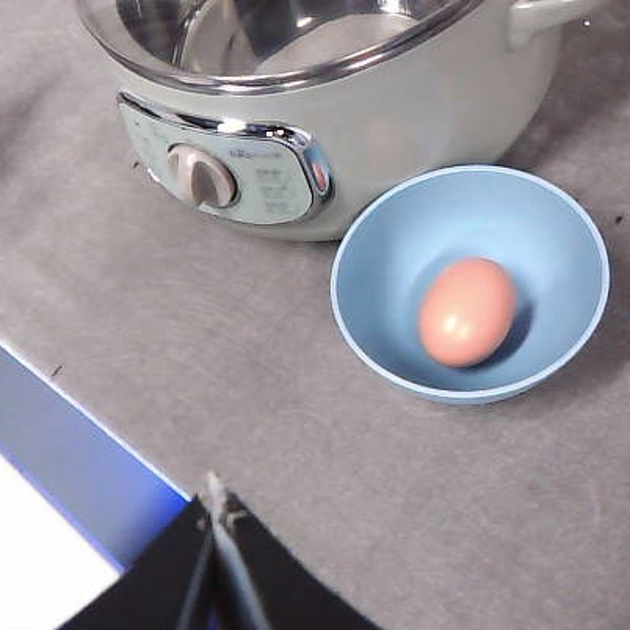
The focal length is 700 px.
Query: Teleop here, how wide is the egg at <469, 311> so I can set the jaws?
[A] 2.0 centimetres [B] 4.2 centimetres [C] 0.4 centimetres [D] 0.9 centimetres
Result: B
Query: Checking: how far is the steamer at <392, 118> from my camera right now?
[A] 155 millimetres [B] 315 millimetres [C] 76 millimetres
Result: B
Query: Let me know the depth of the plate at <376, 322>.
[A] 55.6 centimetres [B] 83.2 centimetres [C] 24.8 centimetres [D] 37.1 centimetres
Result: D
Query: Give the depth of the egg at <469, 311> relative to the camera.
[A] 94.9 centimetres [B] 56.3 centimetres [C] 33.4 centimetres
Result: C
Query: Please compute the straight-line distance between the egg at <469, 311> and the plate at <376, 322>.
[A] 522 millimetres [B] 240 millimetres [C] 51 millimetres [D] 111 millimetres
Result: C
